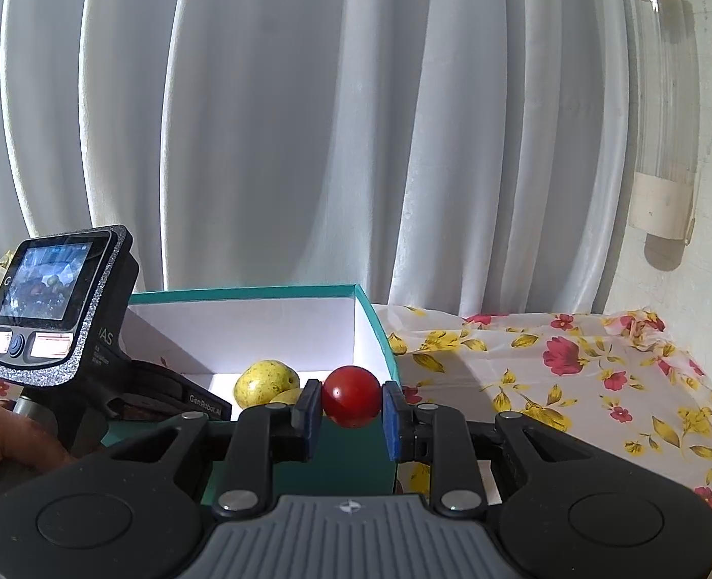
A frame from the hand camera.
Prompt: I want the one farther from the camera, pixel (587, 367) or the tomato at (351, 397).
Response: pixel (587, 367)

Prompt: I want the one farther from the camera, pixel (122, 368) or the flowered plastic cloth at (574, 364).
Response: flowered plastic cloth at (574, 364)

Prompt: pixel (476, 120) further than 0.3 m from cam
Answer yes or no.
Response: yes

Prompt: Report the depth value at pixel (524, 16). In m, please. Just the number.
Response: 0.399

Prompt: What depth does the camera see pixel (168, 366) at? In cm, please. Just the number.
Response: 40.9

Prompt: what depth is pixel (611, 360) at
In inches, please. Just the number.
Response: 17.2

